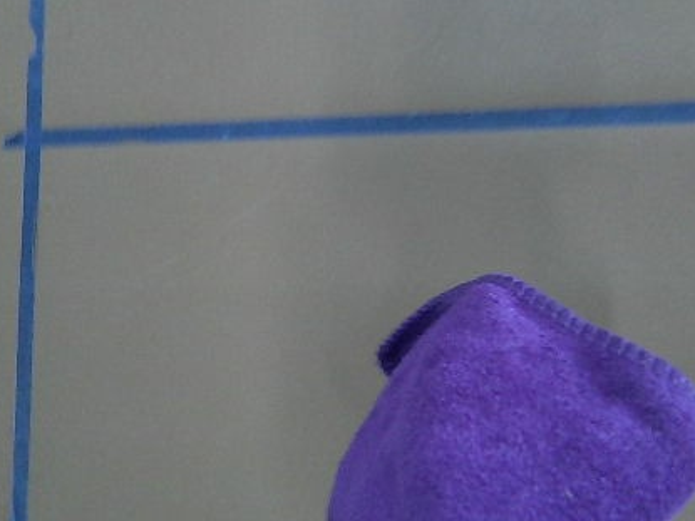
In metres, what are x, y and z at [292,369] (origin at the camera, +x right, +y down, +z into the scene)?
(-0.028, 0.055, 0.393)

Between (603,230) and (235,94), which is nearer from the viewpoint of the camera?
(603,230)

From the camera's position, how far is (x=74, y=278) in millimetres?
422

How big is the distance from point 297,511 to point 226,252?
13.5 cm

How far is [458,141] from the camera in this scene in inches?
14.89

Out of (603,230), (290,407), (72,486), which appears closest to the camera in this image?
(603,230)

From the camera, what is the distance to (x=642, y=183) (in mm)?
358

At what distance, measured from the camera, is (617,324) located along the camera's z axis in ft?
1.175

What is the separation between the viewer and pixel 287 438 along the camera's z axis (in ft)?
1.285

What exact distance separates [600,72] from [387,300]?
150 millimetres

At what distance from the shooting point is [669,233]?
1.162 ft

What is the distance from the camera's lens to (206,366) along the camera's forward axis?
403mm

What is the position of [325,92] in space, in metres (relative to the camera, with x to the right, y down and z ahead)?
(-0.011, -0.085, 0.394)

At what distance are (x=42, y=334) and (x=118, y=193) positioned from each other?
86 millimetres

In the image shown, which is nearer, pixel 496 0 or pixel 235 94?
pixel 496 0

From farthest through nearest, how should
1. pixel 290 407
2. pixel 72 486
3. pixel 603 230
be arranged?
pixel 72 486
pixel 290 407
pixel 603 230

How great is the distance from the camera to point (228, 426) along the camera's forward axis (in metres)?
0.399

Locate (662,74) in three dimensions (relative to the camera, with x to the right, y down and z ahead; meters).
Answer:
(0.148, -0.087, 0.357)

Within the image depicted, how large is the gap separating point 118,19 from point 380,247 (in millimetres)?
191

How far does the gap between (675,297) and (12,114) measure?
36.0 centimetres

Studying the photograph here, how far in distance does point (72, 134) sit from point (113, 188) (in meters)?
0.038

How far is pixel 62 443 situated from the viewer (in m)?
0.419

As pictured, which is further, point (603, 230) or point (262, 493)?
point (262, 493)
